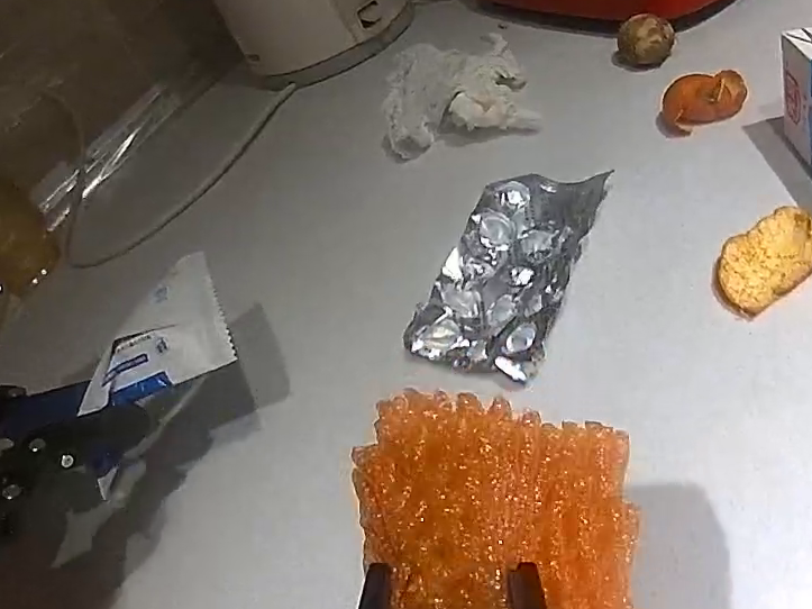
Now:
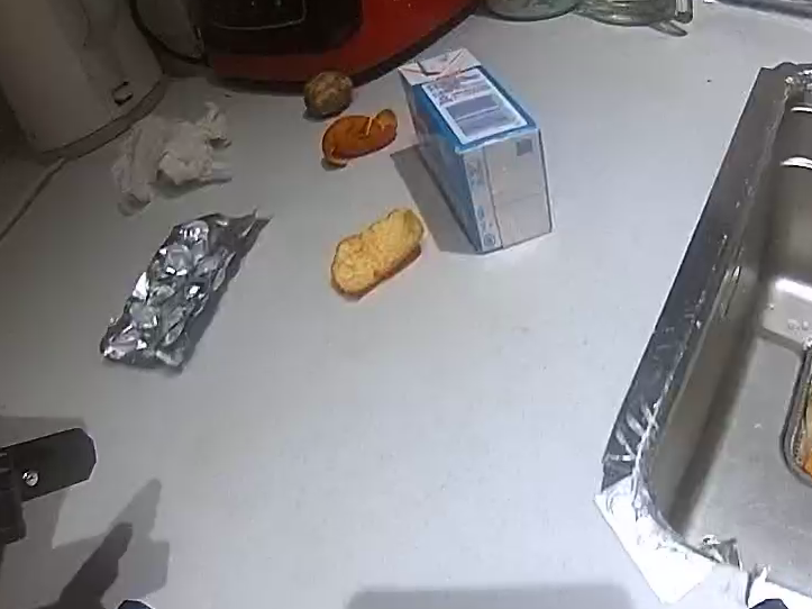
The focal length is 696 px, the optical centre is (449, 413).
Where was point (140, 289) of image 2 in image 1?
[452, 266]
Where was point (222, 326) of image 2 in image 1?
[571, 329]
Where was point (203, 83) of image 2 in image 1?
[462, 9]
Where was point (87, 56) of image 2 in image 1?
out of view
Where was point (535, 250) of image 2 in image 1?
out of view
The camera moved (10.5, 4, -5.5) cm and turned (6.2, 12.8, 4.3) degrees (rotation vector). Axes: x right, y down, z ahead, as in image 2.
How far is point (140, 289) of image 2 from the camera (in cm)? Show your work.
Match in image 1: (452, 266)
Lens distortion: too large to triangulate
Depth ≈ 36.9 cm
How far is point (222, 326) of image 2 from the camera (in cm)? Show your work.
Match in image 1: (571, 329)
Lens distortion: too large to triangulate
Depth ≈ 35.1 cm
